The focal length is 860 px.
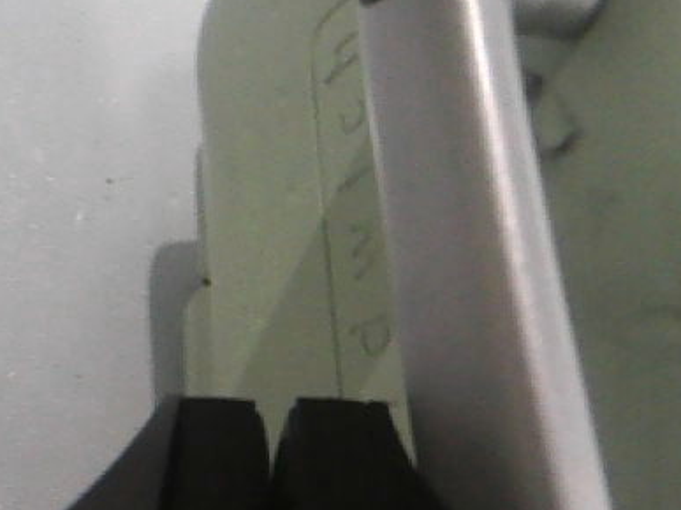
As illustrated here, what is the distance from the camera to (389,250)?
4.67 inches

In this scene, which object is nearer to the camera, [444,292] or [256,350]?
[444,292]

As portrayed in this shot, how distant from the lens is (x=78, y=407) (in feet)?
1.048

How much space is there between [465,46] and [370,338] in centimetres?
8.2

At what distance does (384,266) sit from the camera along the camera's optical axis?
181 millimetres

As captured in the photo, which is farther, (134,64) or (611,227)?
(134,64)

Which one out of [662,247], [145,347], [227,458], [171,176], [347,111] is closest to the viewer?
[227,458]

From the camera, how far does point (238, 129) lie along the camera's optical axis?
24.3cm

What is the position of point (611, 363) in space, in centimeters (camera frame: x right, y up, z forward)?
(4.2, -1.7, 13.8)

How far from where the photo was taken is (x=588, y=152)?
0.145m

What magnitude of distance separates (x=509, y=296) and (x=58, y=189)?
278mm

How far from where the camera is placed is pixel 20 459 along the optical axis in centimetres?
30.4

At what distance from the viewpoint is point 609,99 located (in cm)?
14.3

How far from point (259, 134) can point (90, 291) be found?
13.6 cm

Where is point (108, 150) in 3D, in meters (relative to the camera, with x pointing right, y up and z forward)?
(-0.098, 0.044, 0.359)

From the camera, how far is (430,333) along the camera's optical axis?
0.362 feet

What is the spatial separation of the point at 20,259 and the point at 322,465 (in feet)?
0.851

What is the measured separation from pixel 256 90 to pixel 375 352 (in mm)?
96

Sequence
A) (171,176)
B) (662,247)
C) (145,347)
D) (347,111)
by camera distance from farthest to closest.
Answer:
(171,176) > (145,347) > (347,111) > (662,247)

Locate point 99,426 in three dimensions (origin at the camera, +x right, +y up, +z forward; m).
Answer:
(-0.091, -0.065, 0.321)

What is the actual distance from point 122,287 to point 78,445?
0.065 metres

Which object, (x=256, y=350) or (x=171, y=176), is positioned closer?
(x=256, y=350)

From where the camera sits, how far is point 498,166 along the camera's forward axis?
10.5 cm
